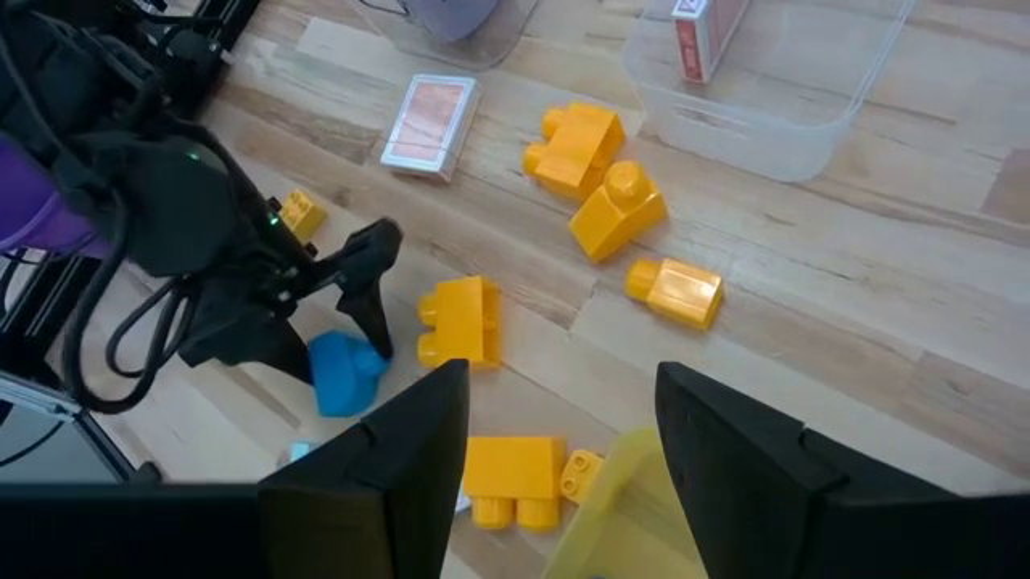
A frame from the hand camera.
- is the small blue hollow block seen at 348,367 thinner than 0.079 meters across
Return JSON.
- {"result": true}
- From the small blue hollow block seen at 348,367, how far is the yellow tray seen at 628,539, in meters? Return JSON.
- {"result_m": 0.235}
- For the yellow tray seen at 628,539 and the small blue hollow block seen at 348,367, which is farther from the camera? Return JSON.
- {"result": "small blue hollow block"}
